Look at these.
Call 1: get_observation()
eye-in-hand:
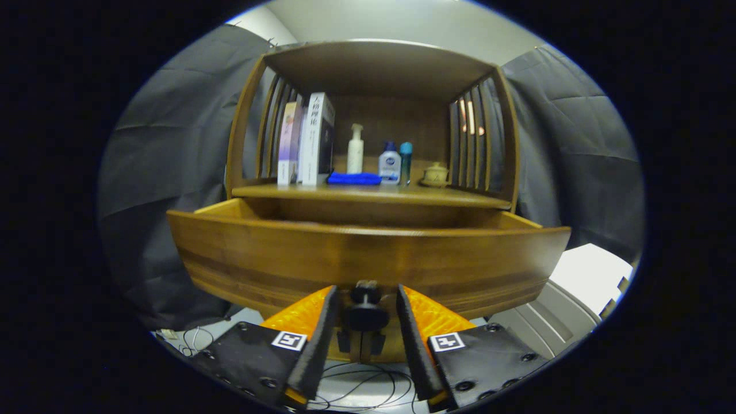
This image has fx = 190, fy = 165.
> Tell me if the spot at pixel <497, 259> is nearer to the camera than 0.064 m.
no
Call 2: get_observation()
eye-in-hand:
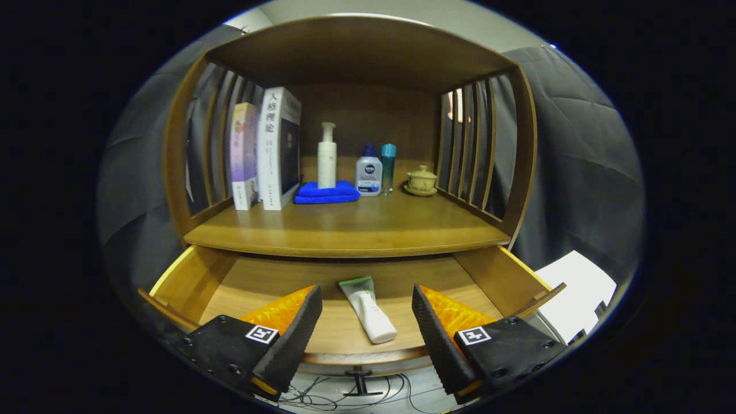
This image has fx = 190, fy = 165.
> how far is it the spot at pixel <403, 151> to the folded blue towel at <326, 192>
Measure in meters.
Straight line: 0.294 m.
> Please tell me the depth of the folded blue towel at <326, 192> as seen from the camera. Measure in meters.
That's 0.374 m.
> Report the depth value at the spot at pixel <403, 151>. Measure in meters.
About 0.530 m.
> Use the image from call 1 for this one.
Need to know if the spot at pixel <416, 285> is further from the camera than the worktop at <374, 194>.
no
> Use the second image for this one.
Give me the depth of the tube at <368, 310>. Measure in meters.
About 0.218 m.
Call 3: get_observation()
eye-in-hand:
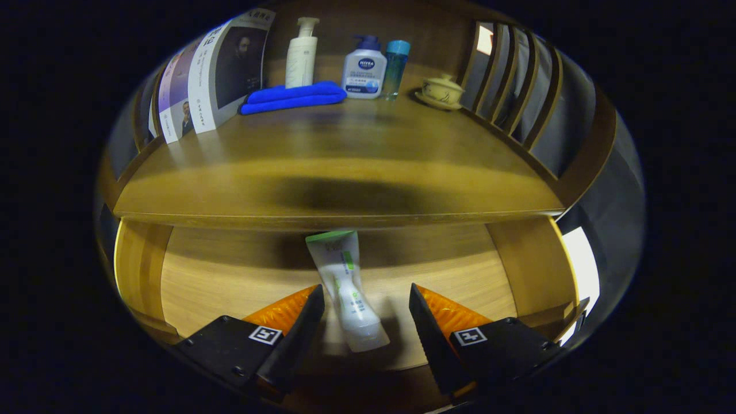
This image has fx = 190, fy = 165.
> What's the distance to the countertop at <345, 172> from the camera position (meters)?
0.113 m.
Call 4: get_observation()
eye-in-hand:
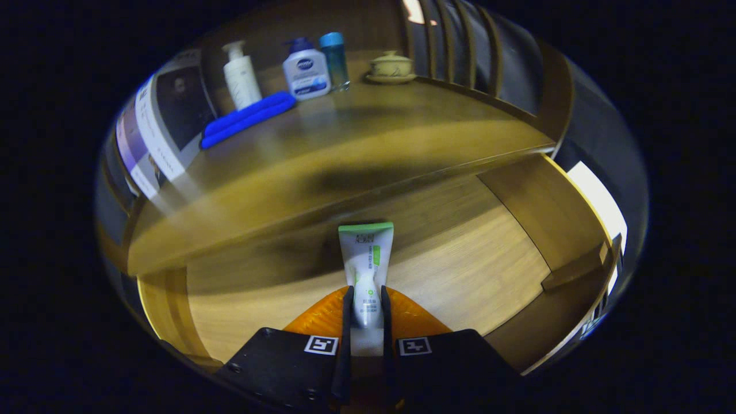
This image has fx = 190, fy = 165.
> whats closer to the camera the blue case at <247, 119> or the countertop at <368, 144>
The countertop is the nearer one.
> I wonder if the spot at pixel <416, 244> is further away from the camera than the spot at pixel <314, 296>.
yes
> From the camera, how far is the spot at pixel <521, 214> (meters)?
The depth is 0.183 m.
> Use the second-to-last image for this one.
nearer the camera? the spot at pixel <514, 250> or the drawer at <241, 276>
Going with the drawer at <241, 276>.
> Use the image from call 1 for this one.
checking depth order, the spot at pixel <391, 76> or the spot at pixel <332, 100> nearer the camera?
Pretty sure it's the spot at pixel <391, 76>.
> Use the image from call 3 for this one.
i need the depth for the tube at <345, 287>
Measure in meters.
It's about 0.151 m away.
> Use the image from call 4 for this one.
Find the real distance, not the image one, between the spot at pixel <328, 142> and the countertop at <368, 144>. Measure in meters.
I'd say 0.030 m.
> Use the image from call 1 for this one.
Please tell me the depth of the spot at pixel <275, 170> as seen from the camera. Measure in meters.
The camera is 0.447 m from the spot at pixel <275, 170>.
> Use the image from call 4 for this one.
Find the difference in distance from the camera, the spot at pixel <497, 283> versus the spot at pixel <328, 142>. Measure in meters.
Estimated 0.031 m.
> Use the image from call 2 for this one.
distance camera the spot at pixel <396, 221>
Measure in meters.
Looks like 0.310 m.
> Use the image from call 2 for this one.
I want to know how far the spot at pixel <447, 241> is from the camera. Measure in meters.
Depth: 0.244 m.
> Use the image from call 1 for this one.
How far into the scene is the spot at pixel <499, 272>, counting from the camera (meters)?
Somewhere near 0.147 m.
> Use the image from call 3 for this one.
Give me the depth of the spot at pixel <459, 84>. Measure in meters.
About 0.286 m.
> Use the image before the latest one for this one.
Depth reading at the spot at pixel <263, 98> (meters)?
The spot at pixel <263, 98> sits about 0.161 m away.
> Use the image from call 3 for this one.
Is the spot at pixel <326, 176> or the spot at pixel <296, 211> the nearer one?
The nearer one is the spot at pixel <296, 211>.
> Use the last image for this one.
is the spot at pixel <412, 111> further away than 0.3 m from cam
no
